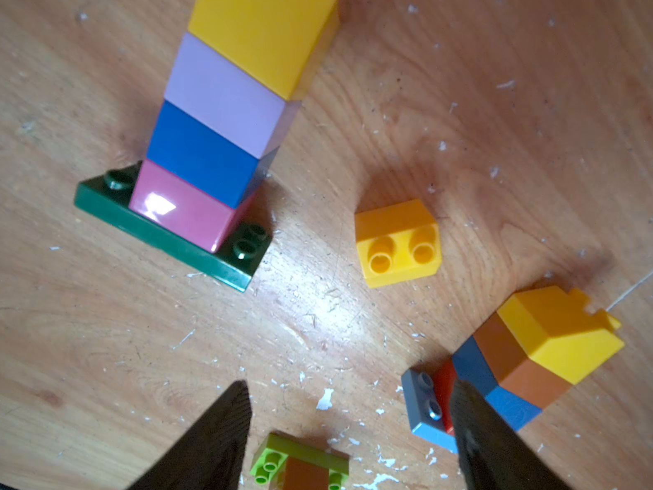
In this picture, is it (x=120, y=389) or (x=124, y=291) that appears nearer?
(x=124, y=291)

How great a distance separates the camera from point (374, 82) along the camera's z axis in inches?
4.24

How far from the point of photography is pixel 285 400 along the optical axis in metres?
0.186

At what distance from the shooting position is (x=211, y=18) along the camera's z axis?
0.077m

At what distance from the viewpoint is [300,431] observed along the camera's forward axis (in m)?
0.199

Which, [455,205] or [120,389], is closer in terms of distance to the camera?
[455,205]

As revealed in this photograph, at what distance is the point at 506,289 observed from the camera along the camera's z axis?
0.143 m

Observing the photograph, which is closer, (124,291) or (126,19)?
(126,19)

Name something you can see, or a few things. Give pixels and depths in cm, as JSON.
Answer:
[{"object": "yellow brick", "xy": [397, 242], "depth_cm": 10.5}, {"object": "green tower", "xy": [203, 168], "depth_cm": 9.5}]

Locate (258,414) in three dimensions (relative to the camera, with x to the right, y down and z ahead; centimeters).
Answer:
(-4.4, 10.6, 19.3)

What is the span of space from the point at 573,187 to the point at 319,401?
18.1 centimetres

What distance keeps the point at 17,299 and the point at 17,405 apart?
85 millimetres

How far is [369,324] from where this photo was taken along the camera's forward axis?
15.7cm

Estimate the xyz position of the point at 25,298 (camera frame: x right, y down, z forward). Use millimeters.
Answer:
(-159, 26, 162)

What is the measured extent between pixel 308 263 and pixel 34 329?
161mm

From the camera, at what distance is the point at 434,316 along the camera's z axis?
0.153 m

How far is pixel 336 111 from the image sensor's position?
11.3 cm

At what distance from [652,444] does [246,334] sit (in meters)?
0.298
